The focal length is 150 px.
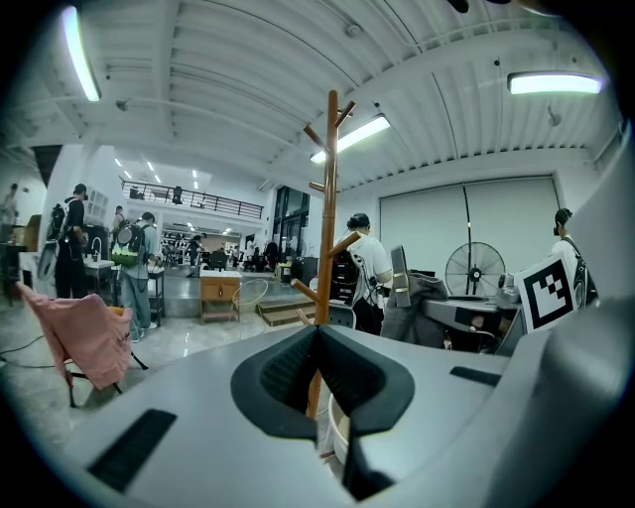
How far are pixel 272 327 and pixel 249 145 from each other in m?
3.424

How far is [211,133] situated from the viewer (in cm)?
188.7

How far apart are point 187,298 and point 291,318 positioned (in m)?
2.005

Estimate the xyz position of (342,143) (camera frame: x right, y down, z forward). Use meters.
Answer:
(0.341, -1.502, 1.784)

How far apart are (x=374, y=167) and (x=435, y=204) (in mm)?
1522

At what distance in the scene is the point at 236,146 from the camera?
7.687ft

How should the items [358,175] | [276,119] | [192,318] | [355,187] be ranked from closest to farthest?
[276,119] < [192,318] < [358,175] < [355,187]

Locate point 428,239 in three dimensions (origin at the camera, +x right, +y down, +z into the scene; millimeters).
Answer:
(2299, -268, 2720)

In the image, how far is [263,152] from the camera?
8.515 ft

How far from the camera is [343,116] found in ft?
1.230

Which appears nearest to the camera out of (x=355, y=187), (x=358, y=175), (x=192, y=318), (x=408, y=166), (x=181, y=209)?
(x=192, y=318)

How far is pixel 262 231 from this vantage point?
6385 millimetres

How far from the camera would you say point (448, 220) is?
7.869 feet

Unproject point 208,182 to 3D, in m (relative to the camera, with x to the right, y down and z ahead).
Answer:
(-4.336, -2.805, 4.878)

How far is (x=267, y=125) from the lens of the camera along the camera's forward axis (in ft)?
6.229

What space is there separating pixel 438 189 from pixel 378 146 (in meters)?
1.574

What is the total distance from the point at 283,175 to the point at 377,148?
7.005 feet

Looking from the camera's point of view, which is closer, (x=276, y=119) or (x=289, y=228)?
(x=276, y=119)

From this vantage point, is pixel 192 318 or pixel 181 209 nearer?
pixel 192 318

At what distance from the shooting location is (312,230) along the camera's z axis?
16.747ft

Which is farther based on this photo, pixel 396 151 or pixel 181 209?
pixel 181 209

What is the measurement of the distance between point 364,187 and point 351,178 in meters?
0.456

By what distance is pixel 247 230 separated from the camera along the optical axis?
6231 mm
